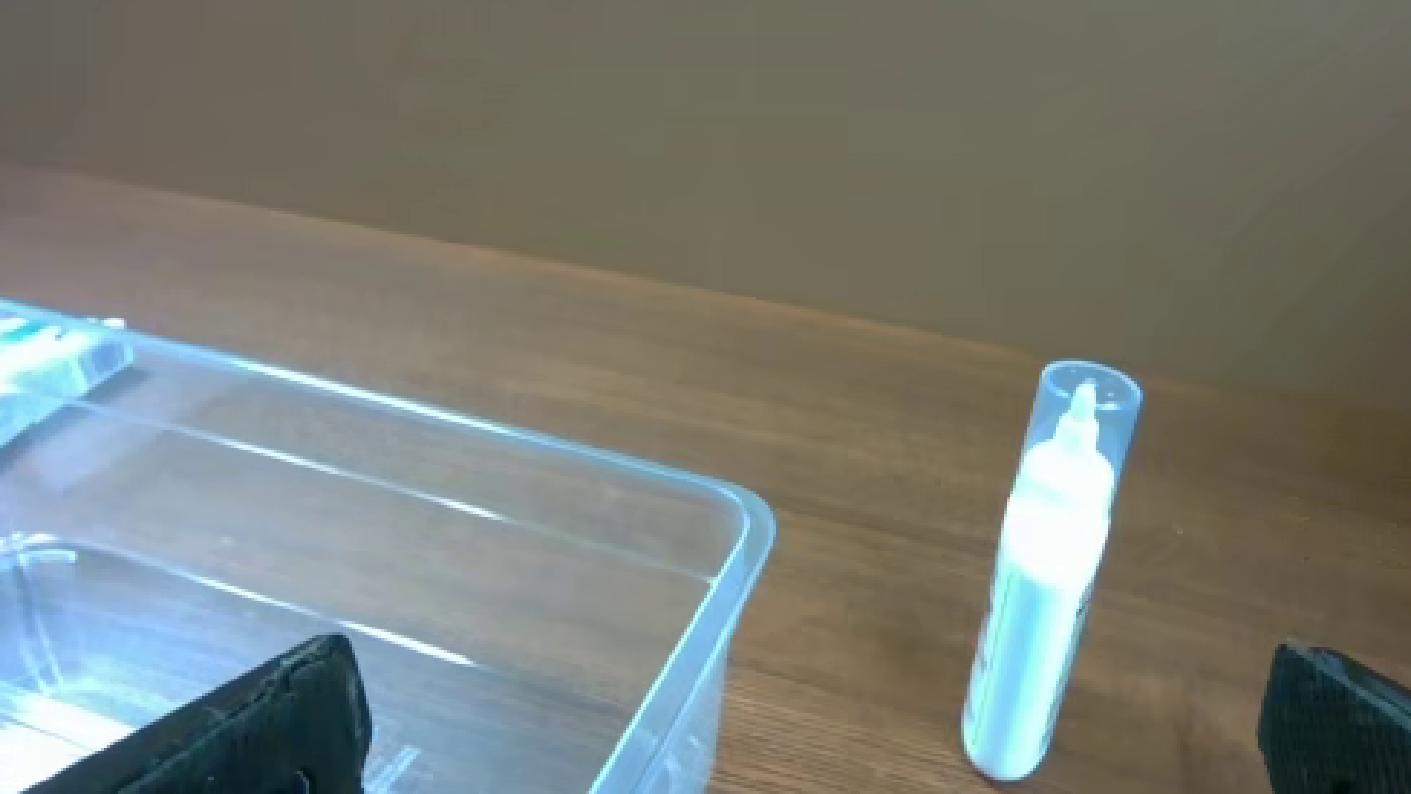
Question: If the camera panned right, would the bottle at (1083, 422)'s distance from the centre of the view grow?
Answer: no

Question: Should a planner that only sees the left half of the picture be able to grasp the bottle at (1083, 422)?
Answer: no

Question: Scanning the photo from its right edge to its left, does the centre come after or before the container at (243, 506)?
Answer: before

